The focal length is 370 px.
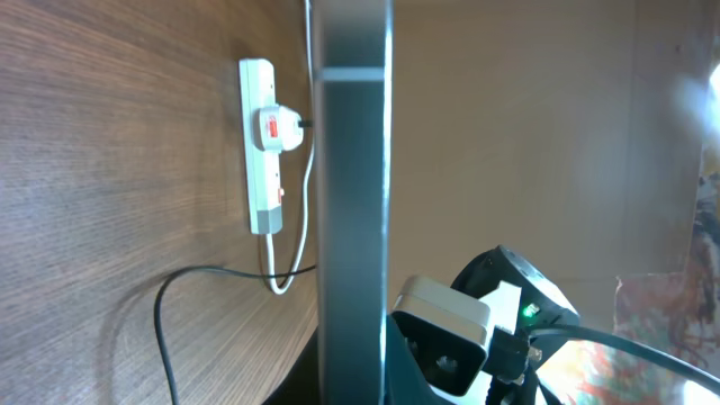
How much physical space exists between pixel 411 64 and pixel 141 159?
636 mm

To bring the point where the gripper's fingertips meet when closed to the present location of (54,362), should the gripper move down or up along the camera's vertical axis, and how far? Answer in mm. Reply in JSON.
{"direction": "down", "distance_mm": 51}

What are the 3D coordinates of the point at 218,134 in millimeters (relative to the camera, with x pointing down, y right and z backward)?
(-69, -142, -363)

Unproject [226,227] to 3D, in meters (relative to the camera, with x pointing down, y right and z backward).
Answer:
(0.025, -0.138, -0.376)

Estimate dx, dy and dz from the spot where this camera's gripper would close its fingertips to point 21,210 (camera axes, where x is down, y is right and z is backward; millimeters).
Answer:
(-30, -165, -81)

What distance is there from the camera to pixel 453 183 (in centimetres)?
81.2

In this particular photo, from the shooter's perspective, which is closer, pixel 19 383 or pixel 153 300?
pixel 19 383

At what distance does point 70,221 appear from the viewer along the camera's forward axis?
20.2cm

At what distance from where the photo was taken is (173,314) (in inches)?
11.42

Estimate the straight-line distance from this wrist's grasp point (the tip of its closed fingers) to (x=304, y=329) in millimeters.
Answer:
592

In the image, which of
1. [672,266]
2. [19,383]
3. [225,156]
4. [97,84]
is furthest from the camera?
[672,266]

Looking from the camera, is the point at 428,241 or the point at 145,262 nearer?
the point at 145,262

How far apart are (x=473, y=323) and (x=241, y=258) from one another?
31.7cm

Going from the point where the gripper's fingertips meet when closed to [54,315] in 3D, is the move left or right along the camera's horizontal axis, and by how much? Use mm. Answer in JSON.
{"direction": "left", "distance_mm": 162}

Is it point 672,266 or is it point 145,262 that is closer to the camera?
point 145,262

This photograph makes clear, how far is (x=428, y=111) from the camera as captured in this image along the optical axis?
789 mm

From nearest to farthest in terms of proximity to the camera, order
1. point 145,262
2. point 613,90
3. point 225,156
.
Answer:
1. point 145,262
2. point 225,156
3. point 613,90

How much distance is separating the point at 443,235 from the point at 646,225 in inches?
17.55

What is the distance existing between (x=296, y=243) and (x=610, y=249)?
700mm

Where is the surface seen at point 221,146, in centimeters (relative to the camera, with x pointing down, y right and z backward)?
(-5.7, -14.1, -36.8)

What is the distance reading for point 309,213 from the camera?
664mm

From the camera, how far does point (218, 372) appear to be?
357 millimetres

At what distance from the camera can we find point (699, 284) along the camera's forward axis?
88.52 inches

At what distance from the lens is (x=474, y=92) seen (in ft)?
2.542

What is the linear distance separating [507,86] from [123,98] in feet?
2.389

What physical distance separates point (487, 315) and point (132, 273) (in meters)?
0.229

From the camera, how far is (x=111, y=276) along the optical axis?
0.229m
